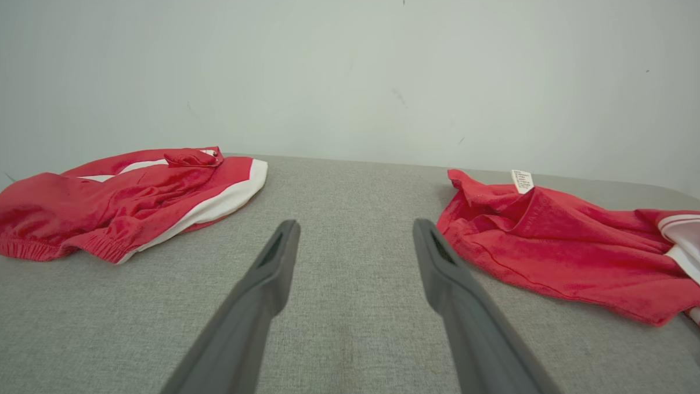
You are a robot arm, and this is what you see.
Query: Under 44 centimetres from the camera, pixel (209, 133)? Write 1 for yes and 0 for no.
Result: 0
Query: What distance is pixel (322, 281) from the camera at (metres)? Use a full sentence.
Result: The depth of pixel (322, 281) is 0.231 metres.
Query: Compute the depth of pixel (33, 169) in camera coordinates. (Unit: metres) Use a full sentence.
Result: Along the camera's viewing axis, pixel (33, 169) is 0.631 metres out.
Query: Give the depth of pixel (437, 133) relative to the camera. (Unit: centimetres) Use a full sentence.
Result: The estimated depth of pixel (437, 133) from the camera is 63.9 centimetres.
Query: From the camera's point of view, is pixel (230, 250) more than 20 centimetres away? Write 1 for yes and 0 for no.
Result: 1
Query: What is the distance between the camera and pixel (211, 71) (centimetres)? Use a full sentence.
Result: The depth of pixel (211, 71) is 54.7 centimetres.
